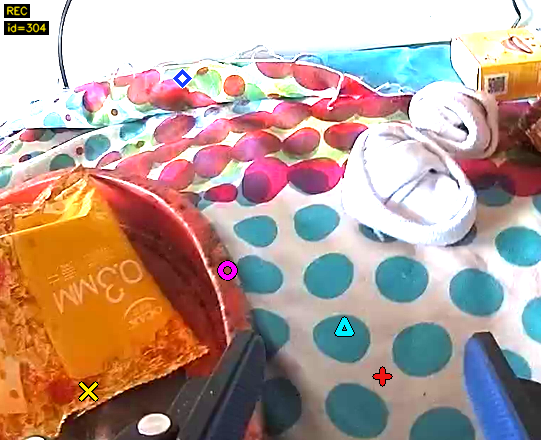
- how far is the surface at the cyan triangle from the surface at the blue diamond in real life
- about 0.229 m
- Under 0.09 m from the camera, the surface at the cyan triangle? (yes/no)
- no
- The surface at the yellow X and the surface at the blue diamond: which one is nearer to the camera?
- the surface at the yellow X
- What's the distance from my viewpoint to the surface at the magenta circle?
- about 0.175 m
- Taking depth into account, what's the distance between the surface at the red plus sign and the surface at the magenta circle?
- about 0.075 m
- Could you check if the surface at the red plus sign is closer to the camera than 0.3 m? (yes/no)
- yes
